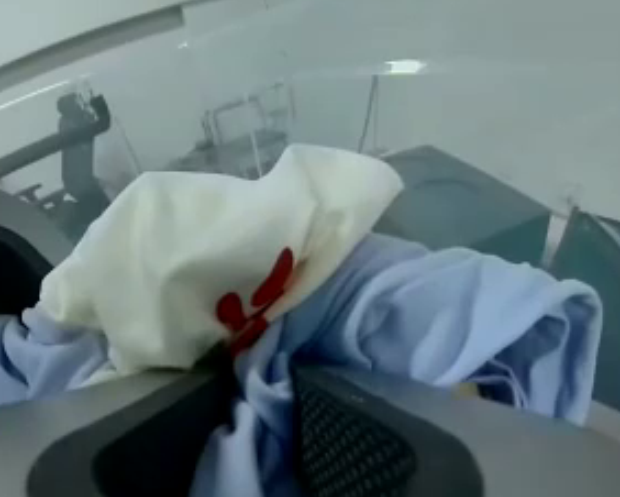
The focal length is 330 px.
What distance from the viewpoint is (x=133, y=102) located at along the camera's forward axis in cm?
30.9

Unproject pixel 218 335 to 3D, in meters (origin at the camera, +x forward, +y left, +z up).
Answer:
(0.107, 0.029, -0.029)

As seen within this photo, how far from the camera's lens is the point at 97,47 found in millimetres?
1775

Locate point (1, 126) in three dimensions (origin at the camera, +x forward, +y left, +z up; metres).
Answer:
(0.236, 0.312, 0.115)

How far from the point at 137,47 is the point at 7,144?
91.34 inches

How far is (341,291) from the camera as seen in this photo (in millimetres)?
117

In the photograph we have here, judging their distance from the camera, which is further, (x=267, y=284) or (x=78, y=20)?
(x=78, y=20)

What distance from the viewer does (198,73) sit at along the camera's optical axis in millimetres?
325

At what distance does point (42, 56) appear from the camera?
1618 millimetres

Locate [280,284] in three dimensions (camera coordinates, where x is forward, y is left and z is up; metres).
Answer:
(0.111, 0.010, -0.012)

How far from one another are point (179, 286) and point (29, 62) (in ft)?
8.94

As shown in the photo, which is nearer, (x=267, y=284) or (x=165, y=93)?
(x=267, y=284)

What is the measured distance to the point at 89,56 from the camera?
69.93 inches

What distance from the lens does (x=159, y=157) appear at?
0.35 metres

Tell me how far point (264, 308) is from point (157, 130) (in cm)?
31.4

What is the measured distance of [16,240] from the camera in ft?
0.31

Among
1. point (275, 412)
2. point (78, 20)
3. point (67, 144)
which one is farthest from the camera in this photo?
point (78, 20)

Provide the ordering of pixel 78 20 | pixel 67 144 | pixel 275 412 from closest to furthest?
pixel 275 412
pixel 67 144
pixel 78 20

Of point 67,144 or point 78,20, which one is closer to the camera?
point 67,144

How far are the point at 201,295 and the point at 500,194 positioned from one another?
364 millimetres

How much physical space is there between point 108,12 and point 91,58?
0.36 meters

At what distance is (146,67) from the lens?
30.2cm
